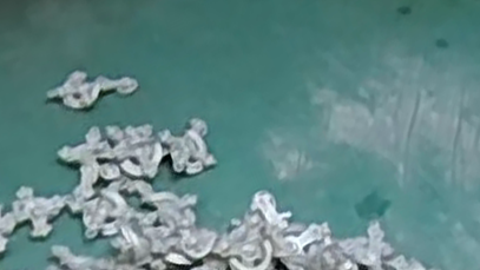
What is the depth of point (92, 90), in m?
0.557
